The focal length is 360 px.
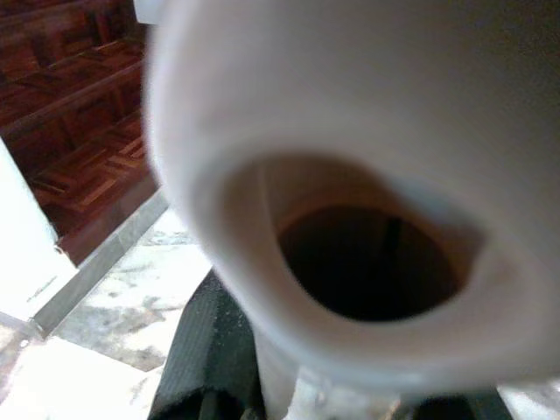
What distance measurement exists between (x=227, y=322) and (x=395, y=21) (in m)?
0.053

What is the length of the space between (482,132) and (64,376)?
97.3cm

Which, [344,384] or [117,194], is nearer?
[344,384]

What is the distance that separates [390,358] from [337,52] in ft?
0.128

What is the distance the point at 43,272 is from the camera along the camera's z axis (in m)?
0.787

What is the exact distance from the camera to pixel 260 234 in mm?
53

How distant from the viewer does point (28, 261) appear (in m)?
0.748

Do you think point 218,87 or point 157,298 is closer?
point 218,87

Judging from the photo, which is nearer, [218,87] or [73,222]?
[218,87]

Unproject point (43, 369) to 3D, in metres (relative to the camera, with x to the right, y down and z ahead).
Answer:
(-0.532, 0.359, 0.791)

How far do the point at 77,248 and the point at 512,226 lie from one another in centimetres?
96.8

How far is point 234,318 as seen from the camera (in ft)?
0.203

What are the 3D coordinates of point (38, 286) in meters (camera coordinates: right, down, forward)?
(-0.543, 0.172, 0.788)

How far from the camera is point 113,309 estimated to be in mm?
898

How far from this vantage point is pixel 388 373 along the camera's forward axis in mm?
44

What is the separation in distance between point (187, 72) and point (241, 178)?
1.11 inches

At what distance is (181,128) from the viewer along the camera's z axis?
66 millimetres

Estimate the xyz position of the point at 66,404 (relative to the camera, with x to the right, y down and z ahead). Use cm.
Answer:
(-45.0, 41.1, 74.3)

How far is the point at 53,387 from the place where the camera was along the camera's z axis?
768mm

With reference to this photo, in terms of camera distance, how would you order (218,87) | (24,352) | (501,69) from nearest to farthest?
(501,69) → (218,87) → (24,352)

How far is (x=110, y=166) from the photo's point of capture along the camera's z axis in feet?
3.385

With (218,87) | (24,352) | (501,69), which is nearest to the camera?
(501,69)

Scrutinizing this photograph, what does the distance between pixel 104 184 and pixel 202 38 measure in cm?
102.3
